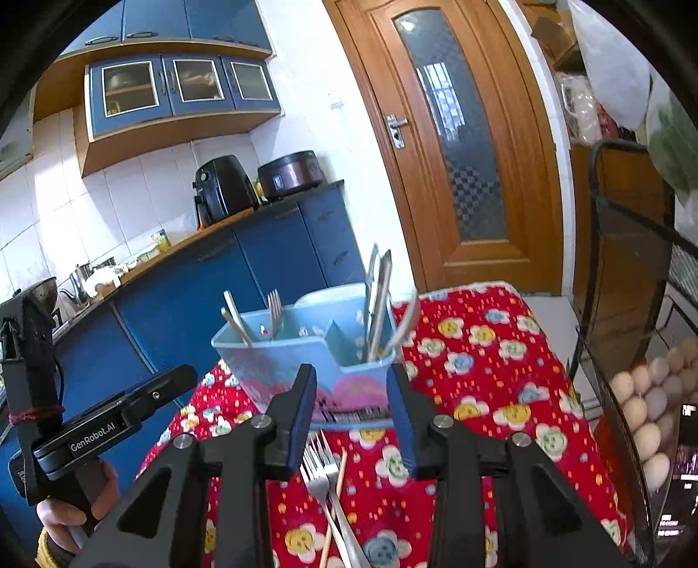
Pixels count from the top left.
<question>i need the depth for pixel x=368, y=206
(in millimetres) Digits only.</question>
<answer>1395</answer>
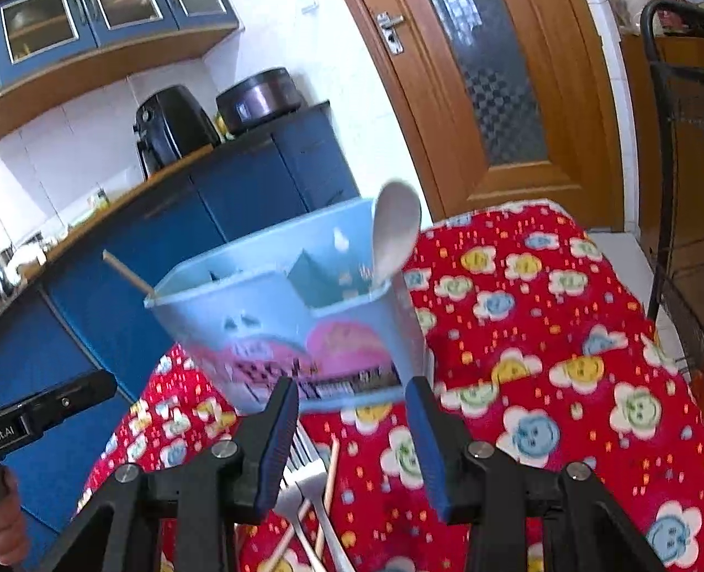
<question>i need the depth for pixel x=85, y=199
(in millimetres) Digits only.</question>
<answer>887</answer>
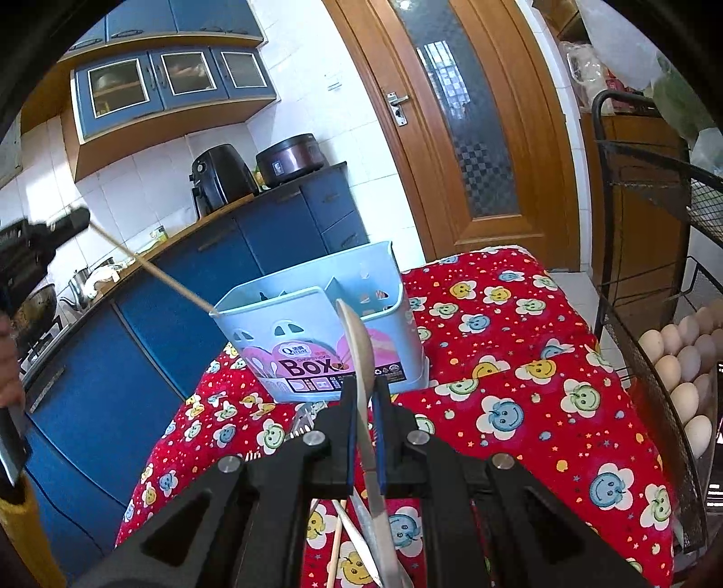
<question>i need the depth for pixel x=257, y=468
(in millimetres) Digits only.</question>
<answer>62</answer>
